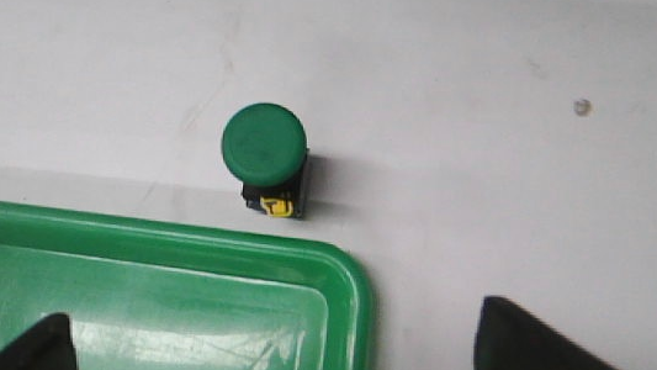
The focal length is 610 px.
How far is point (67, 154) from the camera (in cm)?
36.0
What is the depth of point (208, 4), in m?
0.380
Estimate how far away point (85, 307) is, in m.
0.333
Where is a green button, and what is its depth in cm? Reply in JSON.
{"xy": [264, 141], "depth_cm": 26.8}
